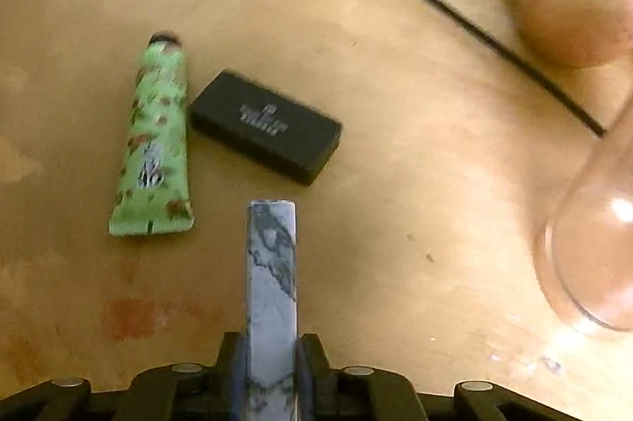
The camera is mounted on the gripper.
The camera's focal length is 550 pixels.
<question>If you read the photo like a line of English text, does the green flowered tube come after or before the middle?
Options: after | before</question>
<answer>before</answer>
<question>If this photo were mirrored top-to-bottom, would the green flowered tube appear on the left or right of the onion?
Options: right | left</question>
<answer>left</answer>
